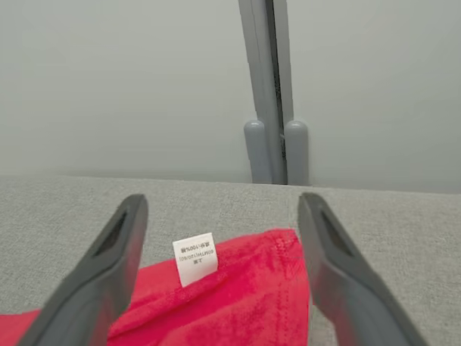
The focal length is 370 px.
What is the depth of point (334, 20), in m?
0.512
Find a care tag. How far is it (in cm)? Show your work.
Position in the image: (196, 258)
Edge pixels: (191, 237), (201, 278)
Apparent size = √((201 − 191)² + (278 − 237)²) = 42 px
Physical size ≈ 2.8 cm
Depth = focal length × physical size / apparent size = 370 × 2.8 / 42 = 24.7 cm
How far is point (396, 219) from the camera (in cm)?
29.1
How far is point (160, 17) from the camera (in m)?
0.580
